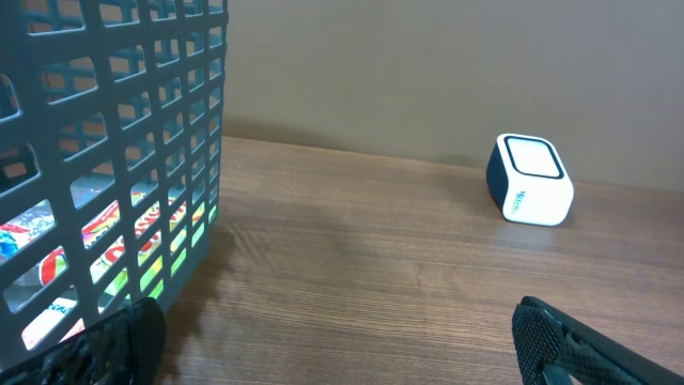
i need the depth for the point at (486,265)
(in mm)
397mm.

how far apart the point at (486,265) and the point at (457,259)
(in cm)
Somewhere around 3.3cm.

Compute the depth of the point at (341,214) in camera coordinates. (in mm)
About 456mm from the camera.

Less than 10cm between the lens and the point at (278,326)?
Nope.

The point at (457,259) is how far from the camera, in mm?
The camera is 401mm from the point at (457,259).

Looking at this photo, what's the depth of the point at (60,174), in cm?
About 12.2cm from the camera.

